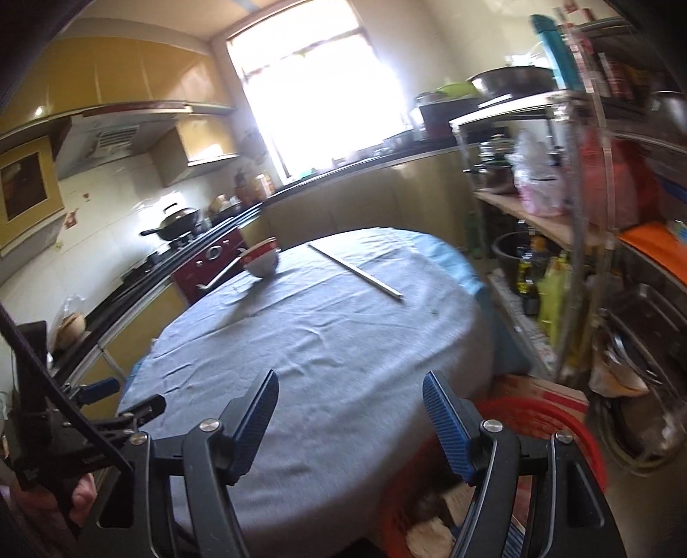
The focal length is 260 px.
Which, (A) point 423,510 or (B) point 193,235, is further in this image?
(B) point 193,235

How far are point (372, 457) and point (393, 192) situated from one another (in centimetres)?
155.0

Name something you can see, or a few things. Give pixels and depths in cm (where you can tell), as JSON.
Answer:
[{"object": "metal shelf rack", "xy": [601, 223]}, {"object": "bright window", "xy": [317, 86]}, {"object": "black wok", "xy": [178, 221], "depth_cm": 119.2}, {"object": "cardboard box", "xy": [541, 393], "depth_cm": 34.9}]

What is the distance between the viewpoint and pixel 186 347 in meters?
0.555

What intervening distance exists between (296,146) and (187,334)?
1948 mm

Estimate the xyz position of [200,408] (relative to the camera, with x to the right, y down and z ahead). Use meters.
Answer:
(-0.236, 0.169, 0.349)

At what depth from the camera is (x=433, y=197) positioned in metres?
1.468

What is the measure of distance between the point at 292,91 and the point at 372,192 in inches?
50.38

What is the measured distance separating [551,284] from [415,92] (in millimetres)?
1888

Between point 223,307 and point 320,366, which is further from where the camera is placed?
point 223,307

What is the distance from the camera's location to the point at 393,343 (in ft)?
1.099

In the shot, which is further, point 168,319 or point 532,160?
point 168,319

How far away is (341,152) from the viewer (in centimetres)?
183.0

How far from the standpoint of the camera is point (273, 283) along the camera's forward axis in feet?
2.241

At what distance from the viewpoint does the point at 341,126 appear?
181.4 centimetres

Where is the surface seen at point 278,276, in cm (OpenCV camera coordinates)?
(-19.4, -7.2, 71.2)

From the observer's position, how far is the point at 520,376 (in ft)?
1.357

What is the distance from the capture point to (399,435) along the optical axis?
8.64 inches
